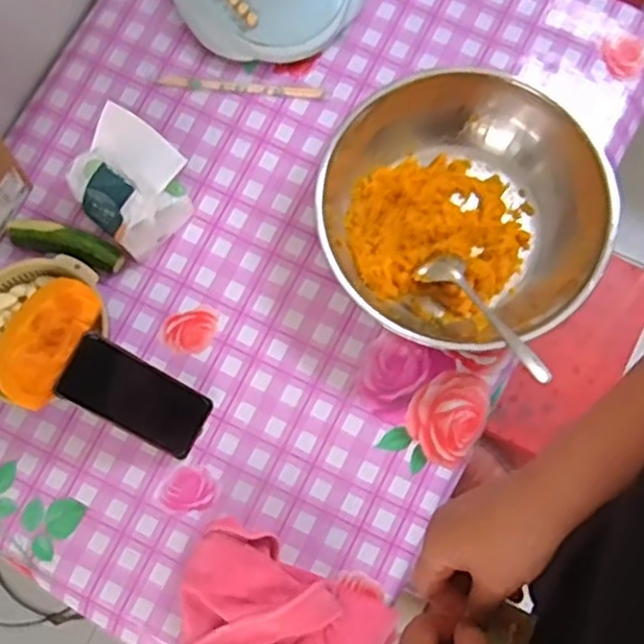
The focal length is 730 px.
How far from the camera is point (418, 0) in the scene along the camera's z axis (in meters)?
0.95

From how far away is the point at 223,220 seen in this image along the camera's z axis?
33.74 inches

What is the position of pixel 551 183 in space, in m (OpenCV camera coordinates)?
(0.247, -0.148, 0.826)

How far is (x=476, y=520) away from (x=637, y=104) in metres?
0.69

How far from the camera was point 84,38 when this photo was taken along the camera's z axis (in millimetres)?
906

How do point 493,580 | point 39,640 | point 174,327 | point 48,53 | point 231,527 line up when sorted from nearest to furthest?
point 493,580 → point 231,527 → point 174,327 → point 48,53 → point 39,640

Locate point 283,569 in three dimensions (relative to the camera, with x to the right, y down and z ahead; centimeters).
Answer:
(-4.0, 25.2, 71.9)

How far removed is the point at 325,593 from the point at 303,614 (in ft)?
0.10

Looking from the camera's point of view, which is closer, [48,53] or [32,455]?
[32,455]

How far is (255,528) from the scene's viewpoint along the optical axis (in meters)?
0.76

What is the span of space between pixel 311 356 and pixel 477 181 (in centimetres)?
28.7

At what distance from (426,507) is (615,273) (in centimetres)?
50.3

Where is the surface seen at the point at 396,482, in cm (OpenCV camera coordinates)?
(8.0, 17.7, 79.2)

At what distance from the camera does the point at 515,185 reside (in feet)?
2.92

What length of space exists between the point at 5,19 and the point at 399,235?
0.56 metres

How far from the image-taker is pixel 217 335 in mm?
822

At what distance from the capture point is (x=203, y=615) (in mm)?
703

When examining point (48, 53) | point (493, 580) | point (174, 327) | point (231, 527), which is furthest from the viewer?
point (48, 53)

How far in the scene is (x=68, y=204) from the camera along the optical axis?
2.836ft

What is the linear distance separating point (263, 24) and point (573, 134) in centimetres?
37.7

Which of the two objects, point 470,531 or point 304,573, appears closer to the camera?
point 470,531

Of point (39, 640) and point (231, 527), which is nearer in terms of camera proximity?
point (231, 527)

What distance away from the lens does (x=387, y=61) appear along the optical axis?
0.94 m
